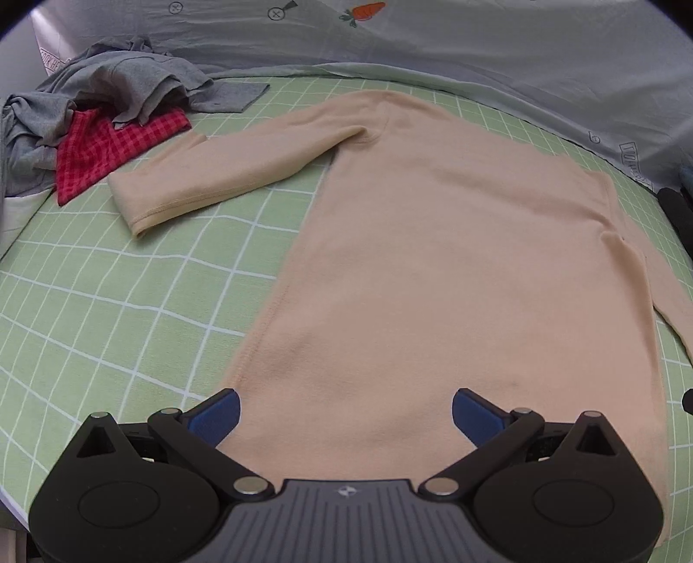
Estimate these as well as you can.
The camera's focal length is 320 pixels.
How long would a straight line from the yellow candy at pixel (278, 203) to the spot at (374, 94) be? no yellow candy in view
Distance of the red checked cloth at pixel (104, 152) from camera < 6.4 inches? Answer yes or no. no
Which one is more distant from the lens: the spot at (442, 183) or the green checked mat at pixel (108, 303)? the spot at (442, 183)
